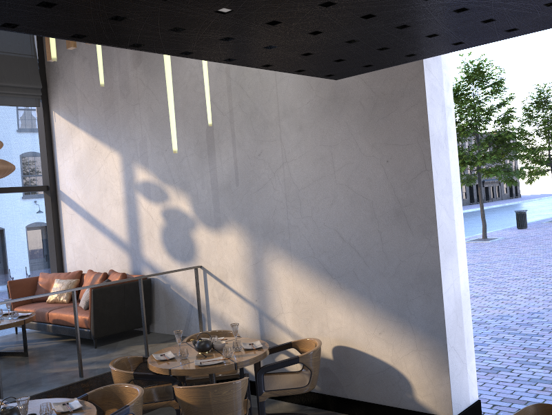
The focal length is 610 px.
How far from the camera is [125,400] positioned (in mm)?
4719

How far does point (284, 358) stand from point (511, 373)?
255 cm

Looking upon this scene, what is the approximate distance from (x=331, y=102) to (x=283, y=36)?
4.89 meters

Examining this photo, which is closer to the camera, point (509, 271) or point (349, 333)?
point (349, 333)

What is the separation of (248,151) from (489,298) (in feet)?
21.8

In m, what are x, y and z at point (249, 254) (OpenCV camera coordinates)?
(-0.28, 0.50, 6.52)

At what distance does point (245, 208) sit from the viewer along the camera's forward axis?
6515mm

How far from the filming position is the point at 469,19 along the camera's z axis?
0.85 metres

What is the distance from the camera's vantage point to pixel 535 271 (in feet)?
45.5

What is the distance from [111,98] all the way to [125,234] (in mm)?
1790

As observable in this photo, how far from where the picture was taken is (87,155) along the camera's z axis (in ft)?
27.9

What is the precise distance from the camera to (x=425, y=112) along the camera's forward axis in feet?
16.5

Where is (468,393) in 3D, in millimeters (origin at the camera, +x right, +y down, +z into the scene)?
(1675, 1615, 5288)

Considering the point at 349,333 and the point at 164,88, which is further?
the point at 164,88

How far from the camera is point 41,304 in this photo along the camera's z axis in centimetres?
824

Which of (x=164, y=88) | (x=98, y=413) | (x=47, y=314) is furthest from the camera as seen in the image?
(x=47, y=314)

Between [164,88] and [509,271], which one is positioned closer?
[164,88]

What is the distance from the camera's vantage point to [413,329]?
5246 mm

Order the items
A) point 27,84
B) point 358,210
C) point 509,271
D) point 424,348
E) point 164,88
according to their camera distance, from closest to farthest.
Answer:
point 424,348 → point 358,210 → point 164,88 → point 27,84 → point 509,271

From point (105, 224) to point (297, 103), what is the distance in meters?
3.68

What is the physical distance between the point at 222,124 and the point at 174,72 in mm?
1021

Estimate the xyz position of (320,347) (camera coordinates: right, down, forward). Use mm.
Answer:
(400, 1246, 5447)

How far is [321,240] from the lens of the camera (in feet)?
19.2
